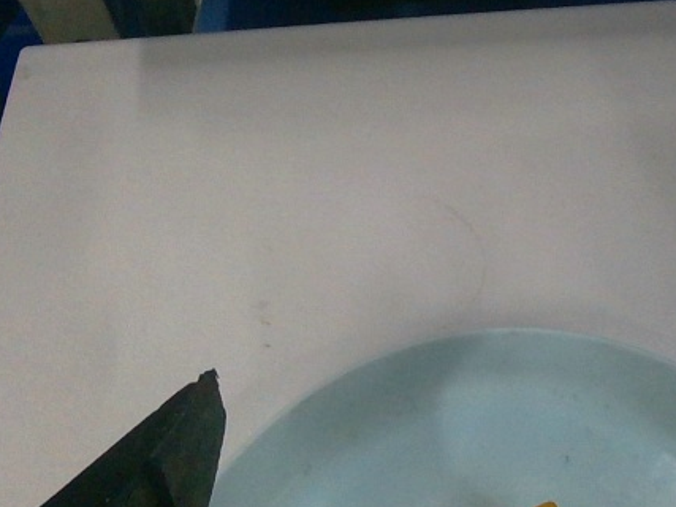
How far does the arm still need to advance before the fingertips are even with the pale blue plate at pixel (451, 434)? 51 mm
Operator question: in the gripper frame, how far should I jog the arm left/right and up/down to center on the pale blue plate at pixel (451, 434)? left 1 mm; down 57 mm
